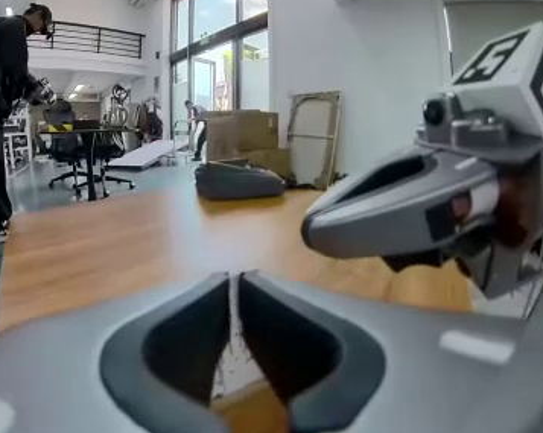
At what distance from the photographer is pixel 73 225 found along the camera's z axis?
0.47 meters

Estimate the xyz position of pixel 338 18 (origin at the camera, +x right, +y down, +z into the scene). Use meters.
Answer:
(0.949, -2.346, 2.173)

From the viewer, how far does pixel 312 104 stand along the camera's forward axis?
2748mm

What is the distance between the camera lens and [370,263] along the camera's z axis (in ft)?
1.44

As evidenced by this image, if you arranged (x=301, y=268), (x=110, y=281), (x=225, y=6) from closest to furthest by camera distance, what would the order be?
(x=110, y=281) → (x=301, y=268) → (x=225, y=6)

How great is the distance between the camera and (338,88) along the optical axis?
2525 millimetres

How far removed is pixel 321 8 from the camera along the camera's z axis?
221.1 centimetres

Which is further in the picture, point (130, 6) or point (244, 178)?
point (130, 6)

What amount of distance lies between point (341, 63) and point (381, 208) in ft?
9.95

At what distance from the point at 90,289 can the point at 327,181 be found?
9.205 ft

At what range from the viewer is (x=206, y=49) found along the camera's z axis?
12.027ft

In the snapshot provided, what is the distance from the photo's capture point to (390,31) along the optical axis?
1951 millimetres

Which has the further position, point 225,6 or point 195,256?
point 225,6

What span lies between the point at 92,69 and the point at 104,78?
544mm

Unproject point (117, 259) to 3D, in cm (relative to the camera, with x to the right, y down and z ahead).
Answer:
(-28.8, 9.5, 38.9)

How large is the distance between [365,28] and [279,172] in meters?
2.07

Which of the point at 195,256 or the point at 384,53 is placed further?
the point at 384,53

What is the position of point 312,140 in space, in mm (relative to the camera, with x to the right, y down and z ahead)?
(551, -957, 2867)

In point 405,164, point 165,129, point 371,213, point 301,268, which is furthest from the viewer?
point 165,129

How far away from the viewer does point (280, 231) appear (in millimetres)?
578

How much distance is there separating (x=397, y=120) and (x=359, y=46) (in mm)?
980

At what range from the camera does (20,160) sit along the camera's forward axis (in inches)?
121.03

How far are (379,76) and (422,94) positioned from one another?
1.671 ft
